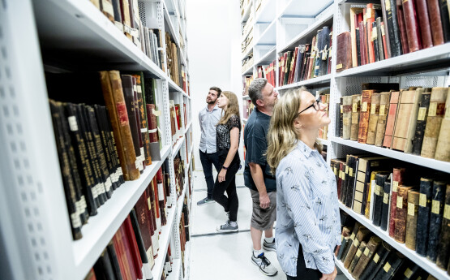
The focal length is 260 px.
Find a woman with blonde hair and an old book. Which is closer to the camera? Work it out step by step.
Woman with blonde hair: at (229, 158), depth ≈ 267.0 cm
Old book: at (119, 122), depth ≈ 90.2 cm
Depths: 90.2 < 267.0
Closer to the camera: old book
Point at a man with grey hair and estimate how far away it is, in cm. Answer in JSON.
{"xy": [260, 174], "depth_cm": 205.8}
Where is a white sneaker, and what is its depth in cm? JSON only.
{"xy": [263, 264], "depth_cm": 229.0}
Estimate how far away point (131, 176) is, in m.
0.97
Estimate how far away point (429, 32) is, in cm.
122.5
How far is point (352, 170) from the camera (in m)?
1.74
